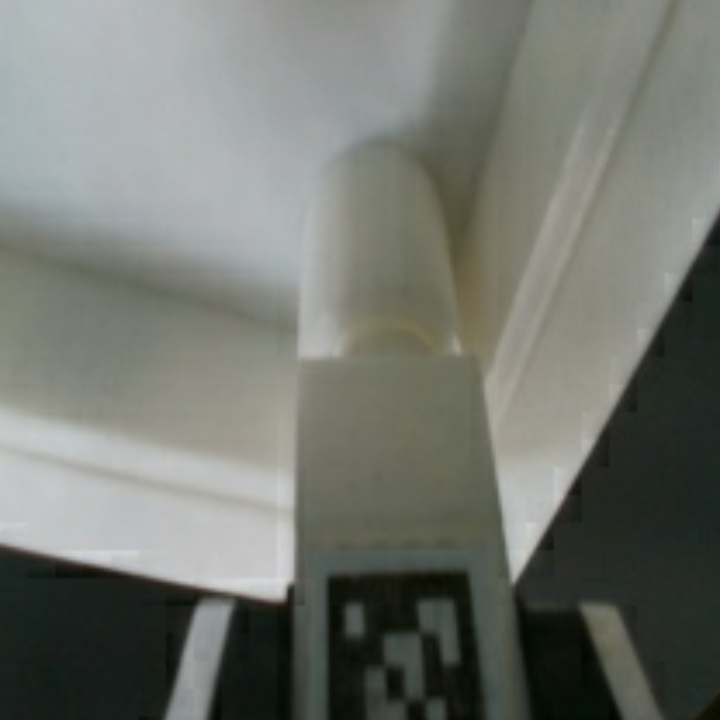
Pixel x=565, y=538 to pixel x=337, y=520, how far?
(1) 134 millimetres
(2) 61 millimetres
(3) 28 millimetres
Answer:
(1) 134 millimetres
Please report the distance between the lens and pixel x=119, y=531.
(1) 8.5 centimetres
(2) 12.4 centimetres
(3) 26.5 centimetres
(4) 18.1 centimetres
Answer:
(2) 12.4 centimetres
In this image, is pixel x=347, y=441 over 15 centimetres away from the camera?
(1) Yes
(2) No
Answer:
(2) No
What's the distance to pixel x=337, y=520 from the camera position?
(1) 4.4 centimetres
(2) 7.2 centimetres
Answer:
(2) 7.2 centimetres
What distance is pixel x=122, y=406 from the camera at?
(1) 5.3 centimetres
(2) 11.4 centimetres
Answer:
(2) 11.4 centimetres
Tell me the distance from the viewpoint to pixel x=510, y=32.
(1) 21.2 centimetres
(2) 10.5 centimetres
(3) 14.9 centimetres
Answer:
(2) 10.5 centimetres
